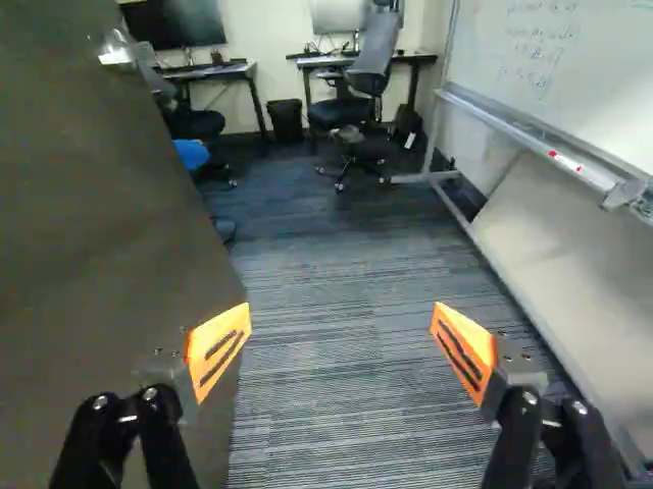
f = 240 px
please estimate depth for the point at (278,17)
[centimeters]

221.5 centimeters

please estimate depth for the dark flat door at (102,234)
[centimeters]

43.8 centimeters

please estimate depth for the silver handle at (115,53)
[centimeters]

49.4 centimeters

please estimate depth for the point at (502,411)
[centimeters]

10.6 centimeters

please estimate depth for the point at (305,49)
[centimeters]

238.4 centimeters

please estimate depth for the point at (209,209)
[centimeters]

187.8 centimeters

